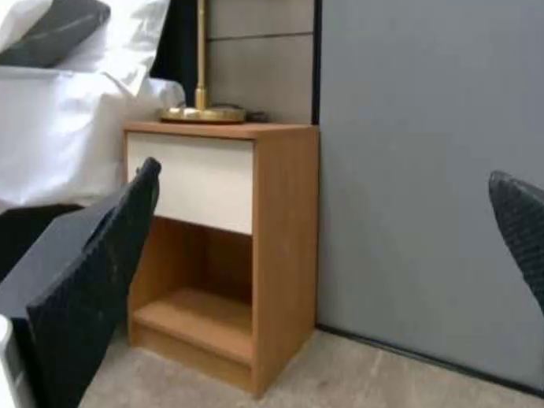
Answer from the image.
[request] what is distance of the nightstand at [220, 243] to the camera
(in millimetres)
[reply] About 1151 mm
[request] Guess how far pixel [136, 402] is from the lens. (in millimetres)
[reply] About 809 mm
[request] Depth reading at pixel [237, 305] in millimetres?
[reply] About 1031 mm
[request] Check: pixel [179, 320] nearer than 470 mm to camera? Write 1 for yes and 0 for no.
[reply] 0
[request] Quick one: depth of pixel [338, 365] in millimetres?
[reply] About 928 mm
[request] which one closer to camera, pixel [276, 116] or pixel [208, 179]?
[reply] Pixel [208, 179]
[request] What's the camera's distance to pixel [285, 346] in millimetres?
[reply] About 916 mm
